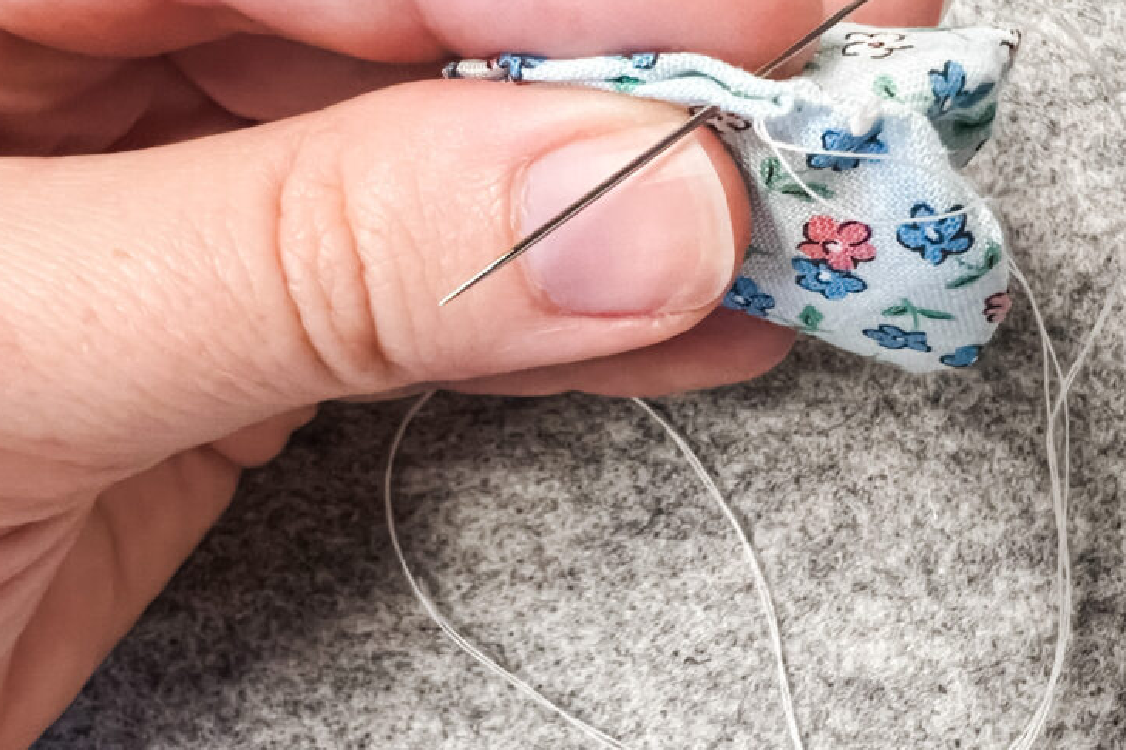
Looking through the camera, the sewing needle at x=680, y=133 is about 11.6 centimeters away.
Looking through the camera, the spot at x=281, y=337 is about 11.7 centimeters away.
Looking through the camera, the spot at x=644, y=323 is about 12.4 centimeters away.
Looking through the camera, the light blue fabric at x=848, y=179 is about 11.9 centimeters away.
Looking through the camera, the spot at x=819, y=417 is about 15.6 centimeters away.
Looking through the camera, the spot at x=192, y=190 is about 11.5 centimeters away.
